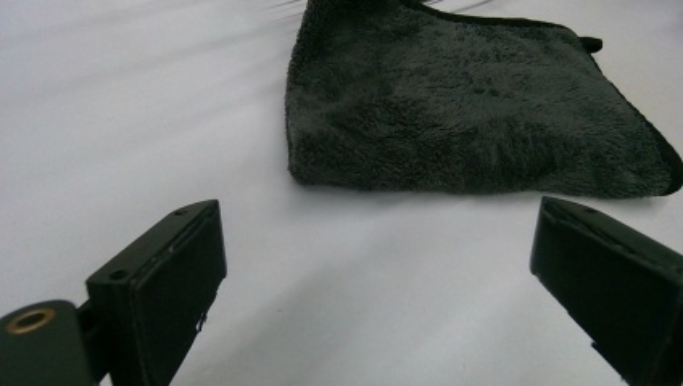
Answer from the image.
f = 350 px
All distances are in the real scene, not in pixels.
The distance separating the spot at (137, 53) and the spot at (609, 98) is roughly 11.3 inches.
Comparing the spot at (537, 240) and the spot at (137, 53), the smaller distance from the camera belongs to the spot at (537, 240).
Seen from the camera, the spot at (609, 98) lies at a depth of 7.9 inches.
Relative to the camera, the spot at (593, 201) sits at a depth of 7.1 inches.
